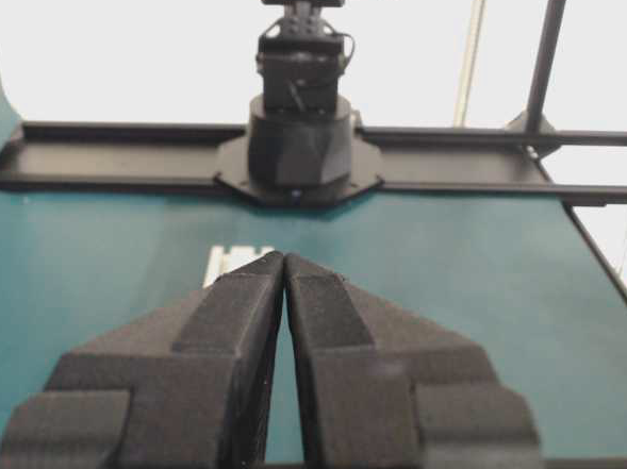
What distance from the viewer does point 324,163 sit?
0.767m

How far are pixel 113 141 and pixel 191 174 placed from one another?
0.155 m

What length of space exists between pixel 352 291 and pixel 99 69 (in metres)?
1.136

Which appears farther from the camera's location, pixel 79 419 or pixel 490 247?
pixel 490 247

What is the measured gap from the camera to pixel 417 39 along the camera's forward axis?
1.188 meters

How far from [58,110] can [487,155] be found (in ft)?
2.433

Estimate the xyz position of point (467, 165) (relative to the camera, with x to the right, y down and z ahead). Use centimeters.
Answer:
(20.5, -9.2, 90.4)

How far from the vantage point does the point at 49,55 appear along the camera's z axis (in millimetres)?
1134

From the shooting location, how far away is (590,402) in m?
0.521

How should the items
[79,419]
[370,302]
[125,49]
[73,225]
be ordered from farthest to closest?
[125,49], [73,225], [370,302], [79,419]

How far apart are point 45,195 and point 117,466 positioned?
0.780 metres

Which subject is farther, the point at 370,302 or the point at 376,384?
the point at 370,302

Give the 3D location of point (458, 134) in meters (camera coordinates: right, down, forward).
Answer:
(0.204, -0.141, 0.955)

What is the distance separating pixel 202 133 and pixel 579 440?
628mm

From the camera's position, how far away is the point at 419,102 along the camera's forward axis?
1.252m

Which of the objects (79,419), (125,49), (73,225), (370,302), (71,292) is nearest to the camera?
(79,419)

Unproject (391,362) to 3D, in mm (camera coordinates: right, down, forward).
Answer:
(11, 18, 93)

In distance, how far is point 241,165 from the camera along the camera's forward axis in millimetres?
829

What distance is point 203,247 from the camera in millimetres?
703

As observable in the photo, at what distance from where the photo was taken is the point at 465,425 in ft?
0.256

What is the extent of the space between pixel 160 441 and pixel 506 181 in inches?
32.49

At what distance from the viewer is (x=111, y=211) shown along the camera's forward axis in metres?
0.764
